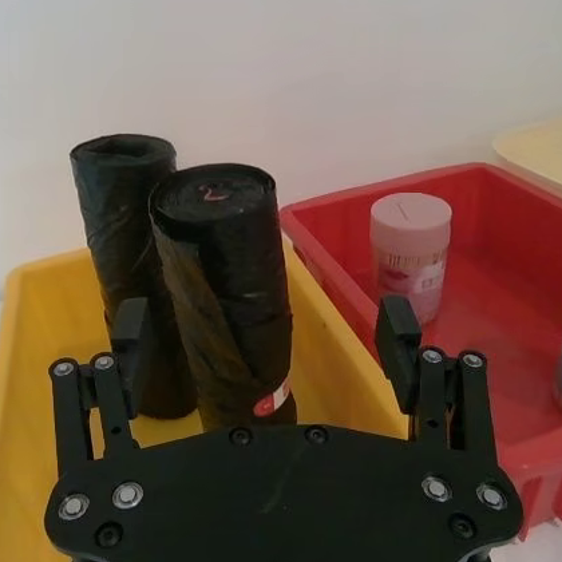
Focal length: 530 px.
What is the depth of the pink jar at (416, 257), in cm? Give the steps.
Real size ≈ 4.4 cm
Opposite edges: (374, 255), (446, 259)
Size in the image = sqrt((446 - 374)^2 + (259 - 255)^2) = 72 px
Depth = focal length * real size / size in the image = 530 * 4.4 / 72 = 32.4 cm
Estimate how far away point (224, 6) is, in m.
0.385
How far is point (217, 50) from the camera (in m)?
0.401
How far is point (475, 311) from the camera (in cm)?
36.6
